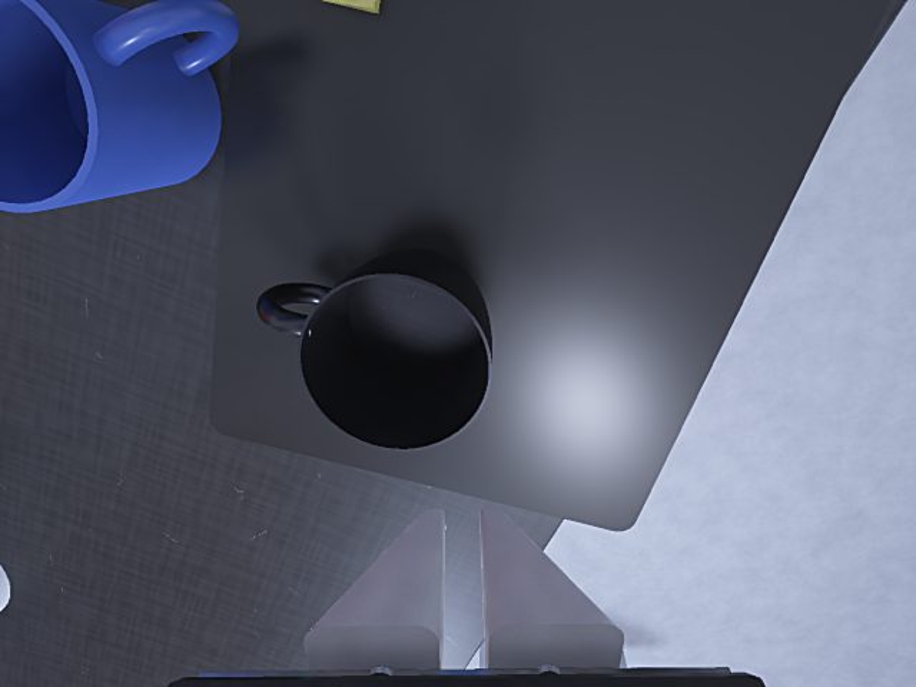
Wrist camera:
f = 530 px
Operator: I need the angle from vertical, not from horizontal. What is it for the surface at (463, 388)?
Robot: 4 deg
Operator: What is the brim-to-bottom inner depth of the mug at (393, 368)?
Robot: 6.0 centimetres
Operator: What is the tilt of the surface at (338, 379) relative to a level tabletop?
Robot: 88 deg
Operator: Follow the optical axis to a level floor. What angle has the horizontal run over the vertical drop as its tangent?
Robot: 23 deg
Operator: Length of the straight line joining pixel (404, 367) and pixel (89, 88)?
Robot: 17.1 centimetres
